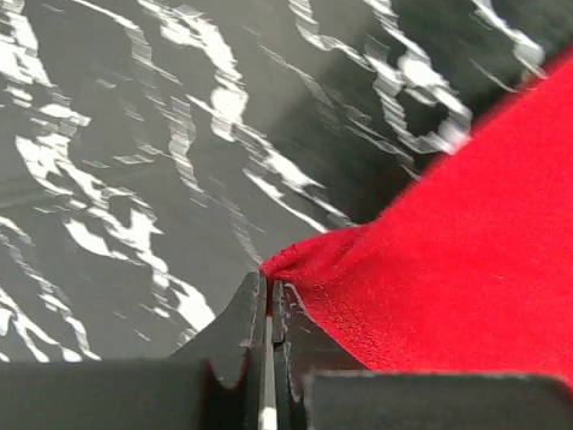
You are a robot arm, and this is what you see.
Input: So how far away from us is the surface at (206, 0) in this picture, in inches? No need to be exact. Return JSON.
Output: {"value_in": 8}
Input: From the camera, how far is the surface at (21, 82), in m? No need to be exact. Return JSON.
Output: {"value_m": 0.25}
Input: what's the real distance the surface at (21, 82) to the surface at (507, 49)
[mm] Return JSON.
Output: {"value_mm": 237}
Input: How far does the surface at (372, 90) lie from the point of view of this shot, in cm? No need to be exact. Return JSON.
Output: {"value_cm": 18}
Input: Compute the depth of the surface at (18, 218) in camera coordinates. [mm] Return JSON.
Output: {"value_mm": 277}
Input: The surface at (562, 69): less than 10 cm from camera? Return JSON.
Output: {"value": false}
